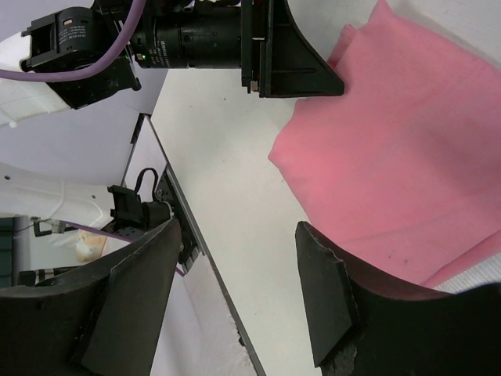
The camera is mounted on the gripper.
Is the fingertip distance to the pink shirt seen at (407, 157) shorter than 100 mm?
No
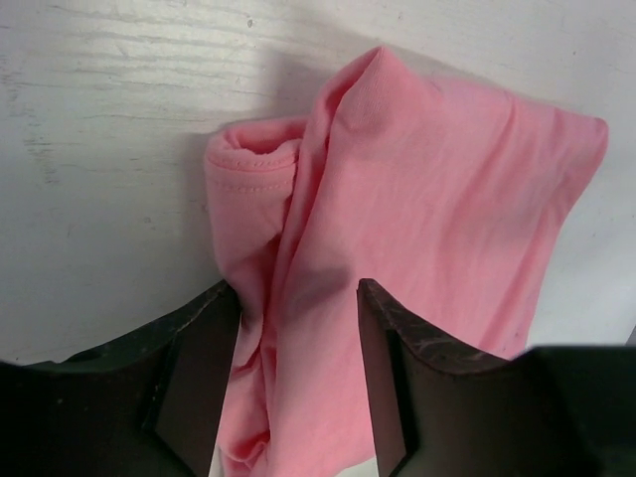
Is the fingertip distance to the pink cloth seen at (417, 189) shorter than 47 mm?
No
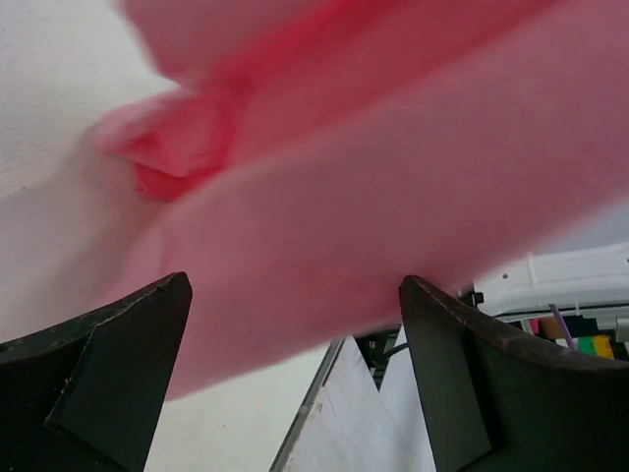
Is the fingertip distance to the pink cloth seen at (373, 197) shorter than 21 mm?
No
